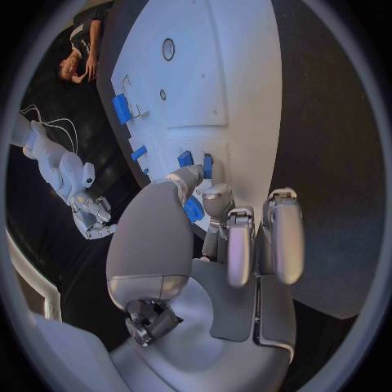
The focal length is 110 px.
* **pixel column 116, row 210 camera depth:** 105.9 cm
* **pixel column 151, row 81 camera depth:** 12.6 cm
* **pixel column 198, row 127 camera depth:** 13.0 cm
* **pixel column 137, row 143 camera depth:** 27.0 cm
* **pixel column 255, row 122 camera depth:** 8.9 cm
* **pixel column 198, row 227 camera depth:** 32.0 cm
